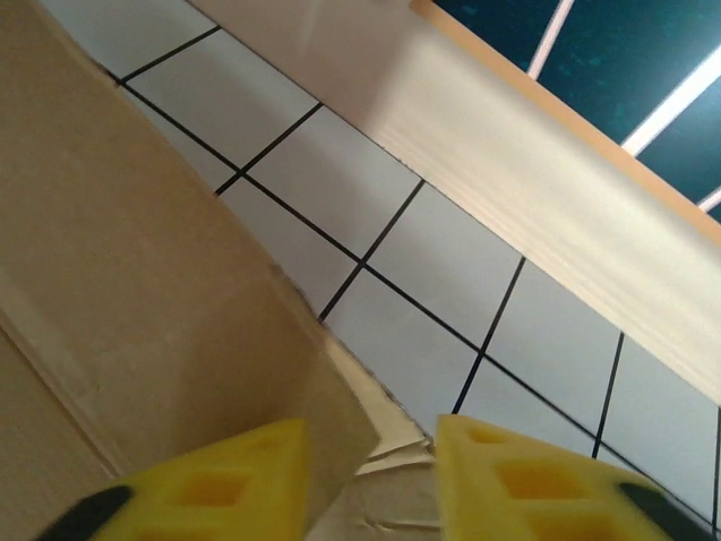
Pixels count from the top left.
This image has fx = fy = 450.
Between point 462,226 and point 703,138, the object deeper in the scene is point 462,226.
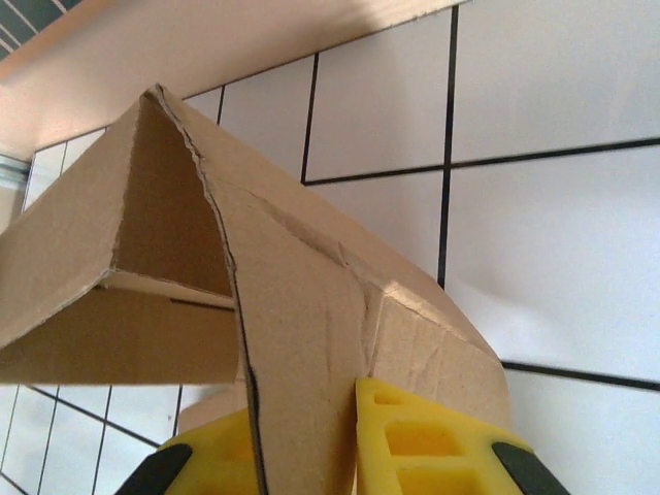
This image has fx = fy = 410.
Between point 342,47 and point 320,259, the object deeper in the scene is point 342,47.
